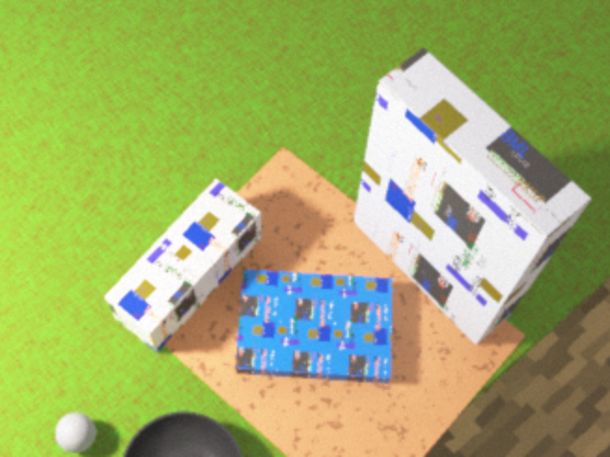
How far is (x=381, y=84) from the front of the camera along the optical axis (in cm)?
88.6

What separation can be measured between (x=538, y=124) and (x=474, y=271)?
1.065 ft

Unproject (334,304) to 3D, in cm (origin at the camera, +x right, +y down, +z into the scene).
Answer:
(3.3, 8.7, 109.6)

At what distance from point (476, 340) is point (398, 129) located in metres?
0.304

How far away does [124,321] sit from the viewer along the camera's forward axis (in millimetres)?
1084

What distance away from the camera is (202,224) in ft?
3.543

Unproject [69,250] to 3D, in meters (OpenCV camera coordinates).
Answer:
(-0.284, 0.027, 1.144)

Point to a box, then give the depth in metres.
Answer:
(185, 265), 1.059 metres

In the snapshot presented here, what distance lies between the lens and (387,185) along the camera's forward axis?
102.0 cm

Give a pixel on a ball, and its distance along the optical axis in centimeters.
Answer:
(75,431), 101.2 centimeters

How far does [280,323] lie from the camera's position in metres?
1.085

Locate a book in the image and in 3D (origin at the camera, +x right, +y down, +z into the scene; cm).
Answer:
(314, 327), at (1.0, 11.2, 108.4)

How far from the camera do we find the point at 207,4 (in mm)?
1293

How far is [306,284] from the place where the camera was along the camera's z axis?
110.5cm

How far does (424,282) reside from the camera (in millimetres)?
1112
